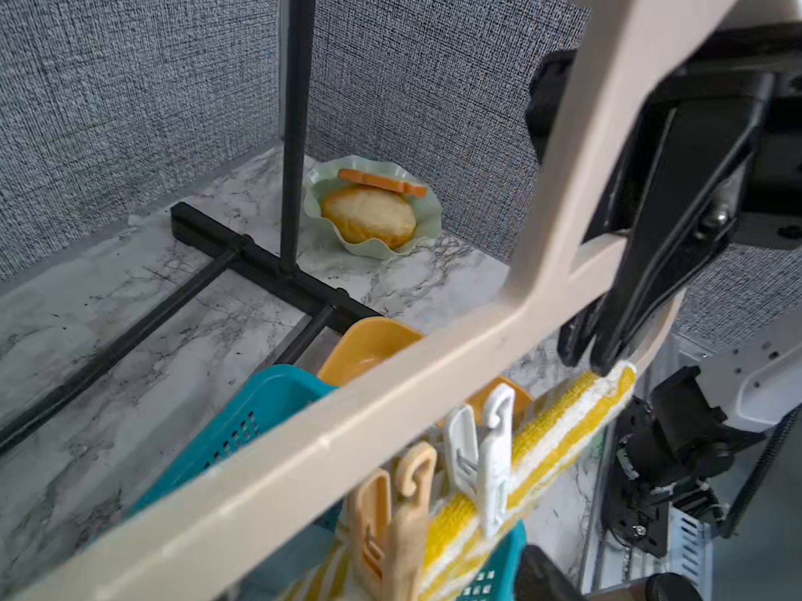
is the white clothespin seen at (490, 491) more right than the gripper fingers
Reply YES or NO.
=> YES
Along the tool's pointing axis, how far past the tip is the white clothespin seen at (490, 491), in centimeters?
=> 2.1 centimeters
